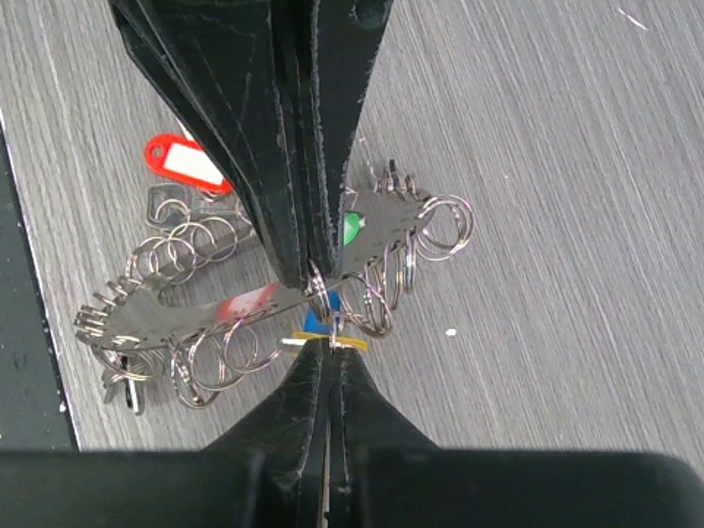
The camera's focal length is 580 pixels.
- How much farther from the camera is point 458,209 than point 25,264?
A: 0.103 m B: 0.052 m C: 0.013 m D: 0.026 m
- B: 0.052 m
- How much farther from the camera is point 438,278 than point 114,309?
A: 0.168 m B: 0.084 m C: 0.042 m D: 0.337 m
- C: 0.042 m
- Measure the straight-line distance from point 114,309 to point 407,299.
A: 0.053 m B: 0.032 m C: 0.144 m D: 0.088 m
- C: 0.144 m
